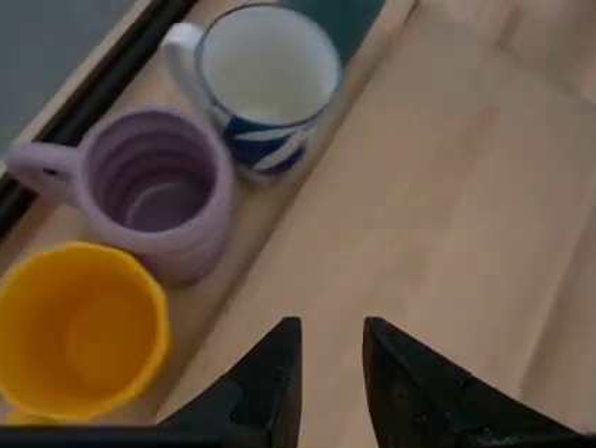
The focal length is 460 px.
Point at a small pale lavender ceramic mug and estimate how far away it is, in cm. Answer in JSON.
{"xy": [143, 176], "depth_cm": 30.7}
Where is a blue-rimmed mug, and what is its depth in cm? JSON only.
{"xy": [255, 66], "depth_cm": 25.9}
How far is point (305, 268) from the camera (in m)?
0.301
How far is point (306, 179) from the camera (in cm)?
32.3
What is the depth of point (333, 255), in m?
0.306
